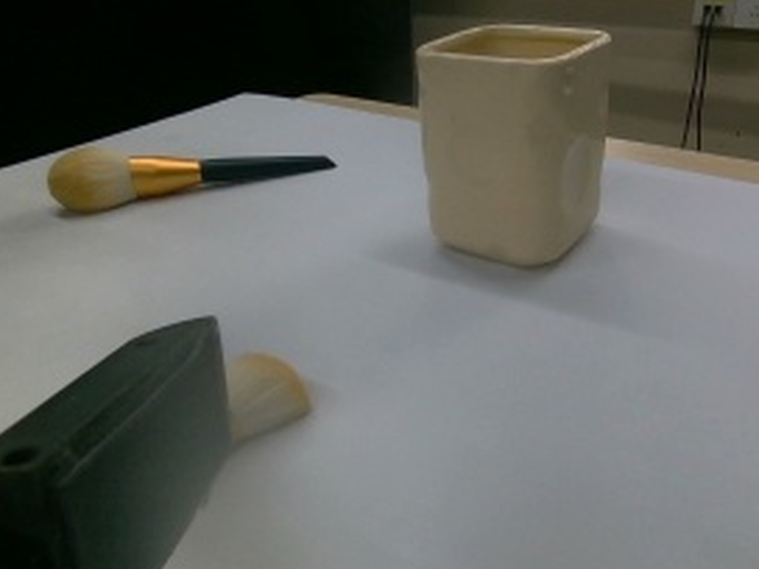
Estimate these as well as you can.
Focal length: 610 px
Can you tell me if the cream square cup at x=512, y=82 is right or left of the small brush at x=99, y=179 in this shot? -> right
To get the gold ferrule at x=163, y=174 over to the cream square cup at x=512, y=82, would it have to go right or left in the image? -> right
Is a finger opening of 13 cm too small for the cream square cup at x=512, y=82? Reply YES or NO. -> NO
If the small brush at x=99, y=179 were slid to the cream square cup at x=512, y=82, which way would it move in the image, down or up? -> up
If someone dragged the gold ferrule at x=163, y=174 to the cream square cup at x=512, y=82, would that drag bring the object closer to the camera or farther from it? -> closer
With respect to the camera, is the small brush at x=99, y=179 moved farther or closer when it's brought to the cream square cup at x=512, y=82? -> closer
